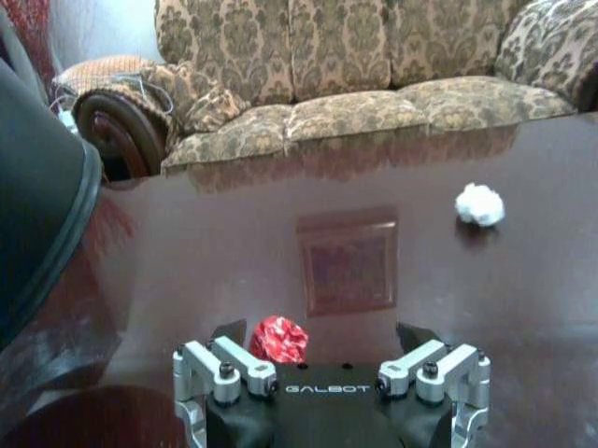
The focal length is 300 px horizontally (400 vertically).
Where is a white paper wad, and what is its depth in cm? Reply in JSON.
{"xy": [479, 204], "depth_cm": 46.2}
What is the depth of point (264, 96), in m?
1.66
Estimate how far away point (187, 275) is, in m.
0.47
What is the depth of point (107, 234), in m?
0.62
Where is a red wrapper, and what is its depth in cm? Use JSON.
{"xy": [280, 339], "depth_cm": 28.6}
